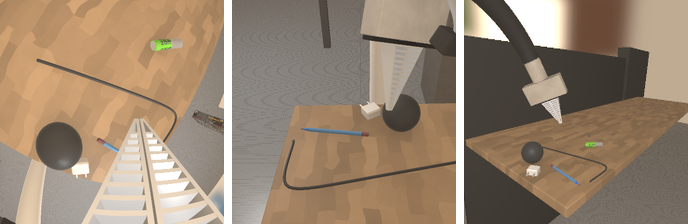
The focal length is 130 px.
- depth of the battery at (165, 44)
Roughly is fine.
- About 21 cm.
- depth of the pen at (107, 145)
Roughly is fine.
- About 25 cm.
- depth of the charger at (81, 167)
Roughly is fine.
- About 23 cm.
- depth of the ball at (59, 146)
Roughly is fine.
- About 16 cm.
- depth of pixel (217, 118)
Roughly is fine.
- About 117 cm.
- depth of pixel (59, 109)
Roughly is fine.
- About 21 cm.
